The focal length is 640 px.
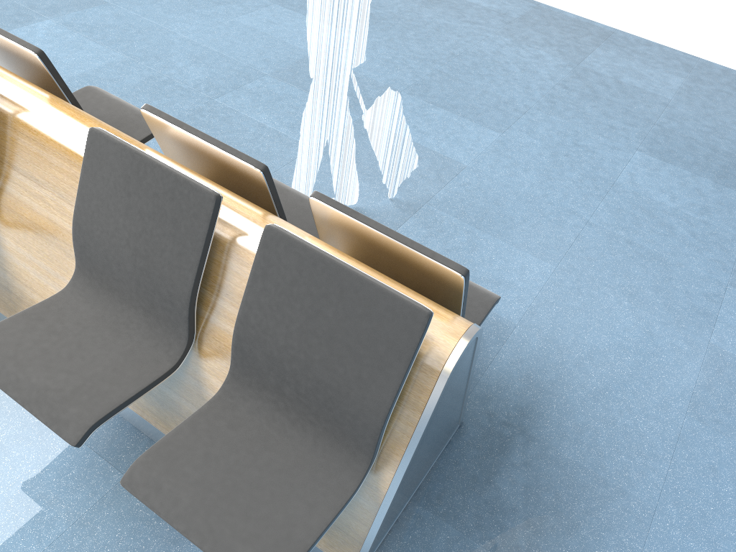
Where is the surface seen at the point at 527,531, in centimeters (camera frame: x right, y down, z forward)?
(52, 83, 207)

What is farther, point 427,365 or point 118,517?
point 118,517

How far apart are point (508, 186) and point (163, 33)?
2.61 meters

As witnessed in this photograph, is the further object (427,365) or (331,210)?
(331,210)

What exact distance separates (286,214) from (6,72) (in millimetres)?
1072

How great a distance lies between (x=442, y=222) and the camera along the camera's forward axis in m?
3.22

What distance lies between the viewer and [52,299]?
2006 millimetres

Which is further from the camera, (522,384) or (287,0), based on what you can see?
(287,0)

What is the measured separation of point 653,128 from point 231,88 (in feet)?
9.23

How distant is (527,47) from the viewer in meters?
5.08

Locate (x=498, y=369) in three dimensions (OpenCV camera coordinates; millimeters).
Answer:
(524, 374, 2559)

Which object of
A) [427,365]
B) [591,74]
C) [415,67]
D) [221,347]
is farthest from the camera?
[591,74]

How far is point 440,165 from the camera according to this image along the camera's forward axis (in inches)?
142

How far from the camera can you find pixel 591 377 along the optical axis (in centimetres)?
259

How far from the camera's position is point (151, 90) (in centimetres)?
379

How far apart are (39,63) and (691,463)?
2714 millimetres

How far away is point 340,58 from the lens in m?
2.61

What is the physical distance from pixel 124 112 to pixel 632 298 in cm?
246

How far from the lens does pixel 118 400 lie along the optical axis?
5.75 feet

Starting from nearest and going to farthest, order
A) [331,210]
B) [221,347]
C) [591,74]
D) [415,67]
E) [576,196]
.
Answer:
[331,210]
[221,347]
[576,196]
[415,67]
[591,74]

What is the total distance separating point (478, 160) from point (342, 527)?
245 cm

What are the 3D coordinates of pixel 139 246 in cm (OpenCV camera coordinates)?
(-66, -8, 184)

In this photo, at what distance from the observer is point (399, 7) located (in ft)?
17.5
